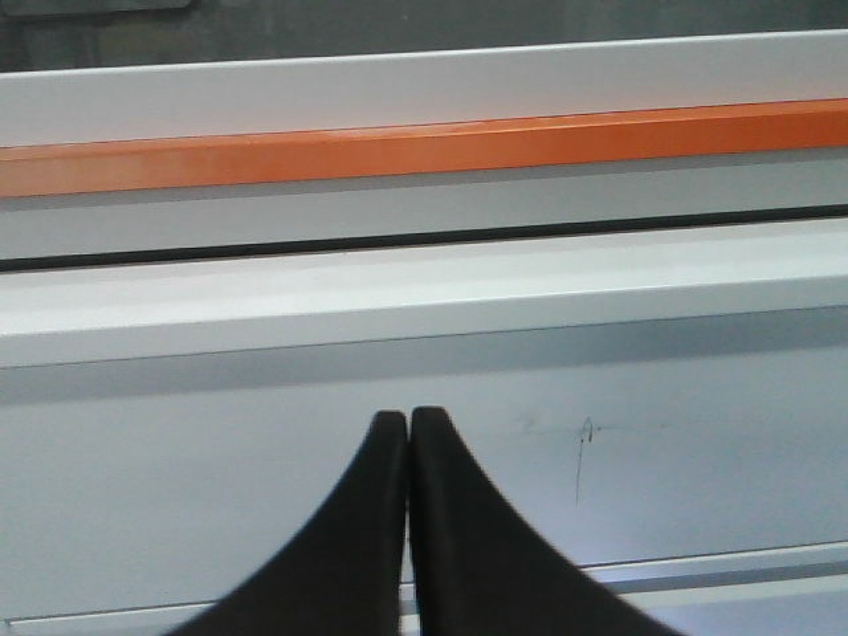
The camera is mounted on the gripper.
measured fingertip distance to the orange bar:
27.4 cm
